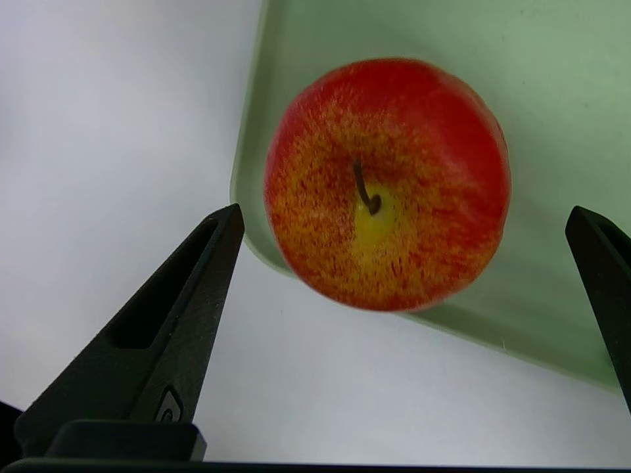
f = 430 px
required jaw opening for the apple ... 7.0 centimeters
